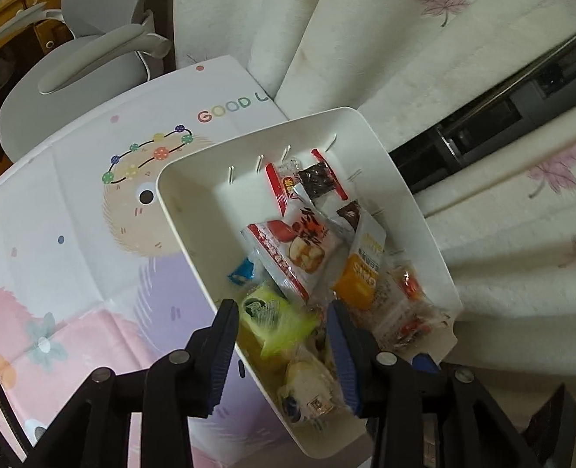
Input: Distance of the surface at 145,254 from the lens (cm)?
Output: 27.1 centimeters
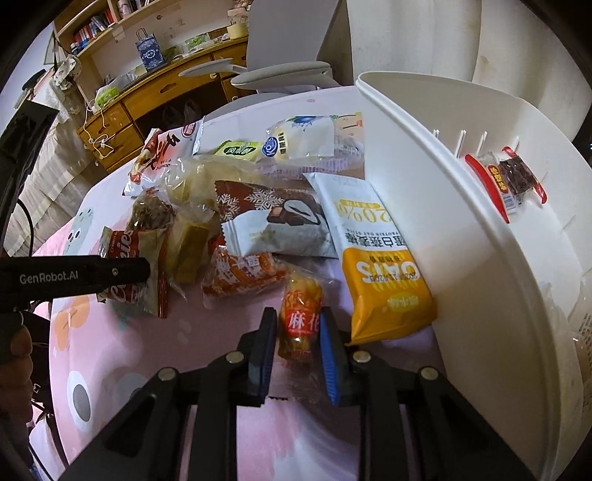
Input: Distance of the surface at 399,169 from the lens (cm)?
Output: 10.3 centimeters
